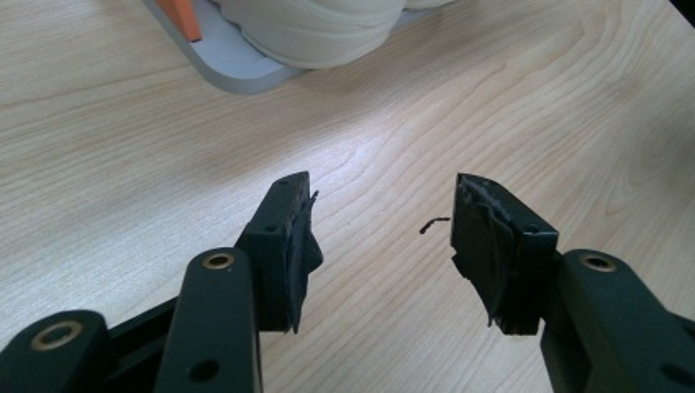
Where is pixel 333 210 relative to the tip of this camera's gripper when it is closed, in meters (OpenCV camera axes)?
(-0.017, 0.005, 0.065)

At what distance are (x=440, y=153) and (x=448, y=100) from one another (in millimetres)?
43

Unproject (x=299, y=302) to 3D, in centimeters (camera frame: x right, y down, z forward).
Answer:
(-1.2, 2.7, 9.0)

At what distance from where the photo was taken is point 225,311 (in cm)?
6.0

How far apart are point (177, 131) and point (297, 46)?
0.226ft

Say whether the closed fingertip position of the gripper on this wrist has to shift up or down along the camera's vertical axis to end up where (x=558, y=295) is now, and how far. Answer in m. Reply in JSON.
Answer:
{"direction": "down", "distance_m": 0.018}

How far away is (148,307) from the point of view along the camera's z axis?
0.14 metres

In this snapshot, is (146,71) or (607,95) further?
(607,95)

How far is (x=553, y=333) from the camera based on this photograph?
0.07m

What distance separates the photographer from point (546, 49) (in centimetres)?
29.4

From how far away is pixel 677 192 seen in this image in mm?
285

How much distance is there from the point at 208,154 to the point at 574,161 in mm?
244

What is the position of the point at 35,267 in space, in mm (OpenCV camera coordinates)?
(-113, 26, 128)

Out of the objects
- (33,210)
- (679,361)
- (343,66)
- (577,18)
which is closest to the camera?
(679,361)

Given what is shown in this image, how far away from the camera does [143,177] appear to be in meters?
0.15

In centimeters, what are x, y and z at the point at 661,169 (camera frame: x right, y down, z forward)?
(25.7, -2.2, 28.9)

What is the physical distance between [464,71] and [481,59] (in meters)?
0.02

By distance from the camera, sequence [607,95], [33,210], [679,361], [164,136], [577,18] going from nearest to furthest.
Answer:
[679,361], [33,210], [164,136], [607,95], [577,18]

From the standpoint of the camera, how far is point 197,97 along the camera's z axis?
0.570 feet

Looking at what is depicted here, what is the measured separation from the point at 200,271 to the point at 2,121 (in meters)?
0.14

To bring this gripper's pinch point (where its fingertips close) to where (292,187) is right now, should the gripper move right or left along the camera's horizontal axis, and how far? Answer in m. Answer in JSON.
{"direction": "left", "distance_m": 0.025}

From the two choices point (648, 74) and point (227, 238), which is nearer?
point (227, 238)

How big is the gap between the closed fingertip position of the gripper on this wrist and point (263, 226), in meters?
0.04

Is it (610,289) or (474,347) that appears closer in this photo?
(610,289)

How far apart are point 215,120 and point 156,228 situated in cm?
5.9

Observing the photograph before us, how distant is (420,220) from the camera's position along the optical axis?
191 millimetres

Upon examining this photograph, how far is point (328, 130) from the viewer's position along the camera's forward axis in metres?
0.19
